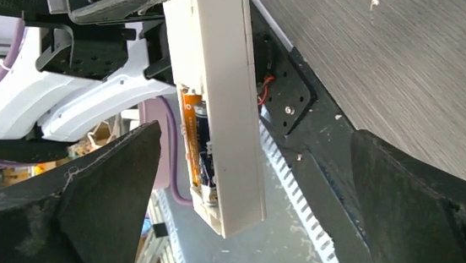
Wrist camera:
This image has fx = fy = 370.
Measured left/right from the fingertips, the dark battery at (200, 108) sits 2 cm left.
